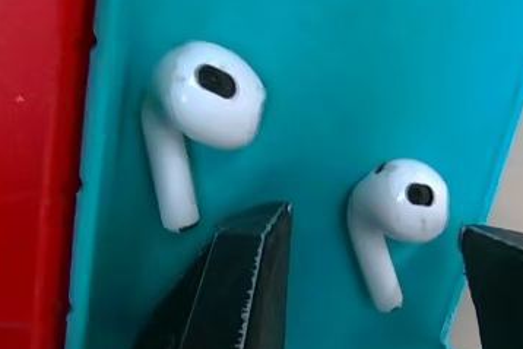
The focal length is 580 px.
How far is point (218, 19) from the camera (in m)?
0.090
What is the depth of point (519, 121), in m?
0.111
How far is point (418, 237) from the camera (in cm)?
10.1
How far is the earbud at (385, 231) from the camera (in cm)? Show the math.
Actual span ≈ 2.3 cm
Edge pixels: (362, 272), (424, 164)
Span in pixels = sqrt((424 - 362)^2 + (272 - 164)^2) = 125 px
Depth = focal length * actual span / span in pixels = 580 * 2.3 / 125 = 10.7 cm
